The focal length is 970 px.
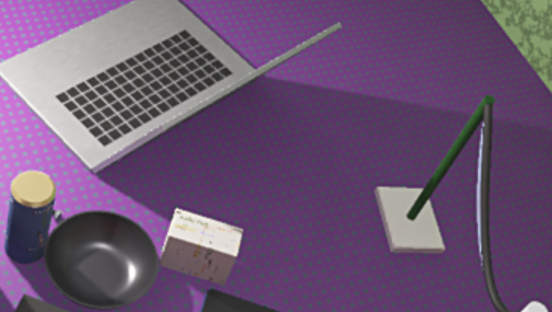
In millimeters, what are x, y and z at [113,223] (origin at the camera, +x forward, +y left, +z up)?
(1249, 211, -88)

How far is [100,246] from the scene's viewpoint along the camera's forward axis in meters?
1.249

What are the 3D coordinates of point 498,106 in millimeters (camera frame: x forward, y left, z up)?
(1645, -370, 84)

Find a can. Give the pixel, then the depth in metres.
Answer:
[29,216], 1.121 metres

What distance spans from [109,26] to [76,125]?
0.215 m

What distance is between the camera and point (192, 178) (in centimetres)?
136.7

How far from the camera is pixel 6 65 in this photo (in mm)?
1385

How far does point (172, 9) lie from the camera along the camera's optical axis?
1.556 meters

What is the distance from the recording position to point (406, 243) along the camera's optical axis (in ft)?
4.541

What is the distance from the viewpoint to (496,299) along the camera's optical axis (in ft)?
3.899

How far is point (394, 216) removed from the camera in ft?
4.624

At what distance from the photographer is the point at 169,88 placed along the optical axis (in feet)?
4.743
